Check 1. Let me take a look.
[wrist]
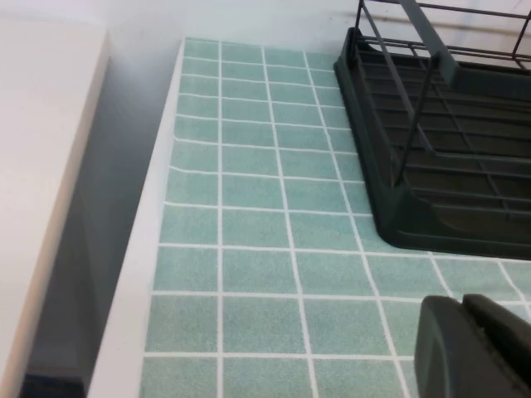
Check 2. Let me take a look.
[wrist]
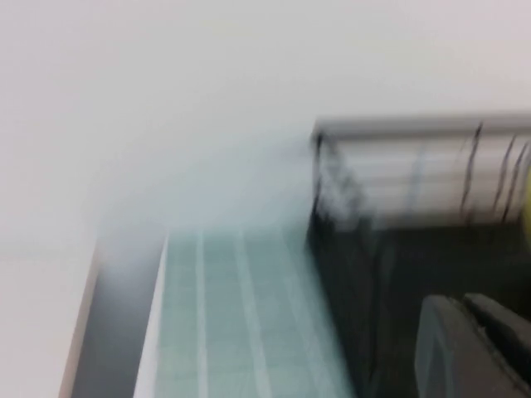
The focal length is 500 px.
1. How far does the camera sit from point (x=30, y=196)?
approximately 56.0cm
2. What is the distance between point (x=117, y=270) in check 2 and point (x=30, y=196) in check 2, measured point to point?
approximately 12.9cm
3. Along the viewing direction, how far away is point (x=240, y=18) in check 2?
approximately 51.7cm
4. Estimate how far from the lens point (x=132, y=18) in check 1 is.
approximately 53.5cm
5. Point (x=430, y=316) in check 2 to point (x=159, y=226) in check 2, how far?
approximately 51.4cm
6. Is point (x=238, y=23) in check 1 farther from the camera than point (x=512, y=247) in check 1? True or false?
true
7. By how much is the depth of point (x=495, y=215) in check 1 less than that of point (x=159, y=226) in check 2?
21.3cm
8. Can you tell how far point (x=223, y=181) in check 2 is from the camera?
approximately 58.6cm
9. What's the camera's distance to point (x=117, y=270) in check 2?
approximately 60.7cm
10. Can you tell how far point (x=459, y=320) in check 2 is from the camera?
approximately 9.8cm
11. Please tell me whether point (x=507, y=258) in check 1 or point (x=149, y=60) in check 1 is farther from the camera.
point (x=149, y=60) in check 1
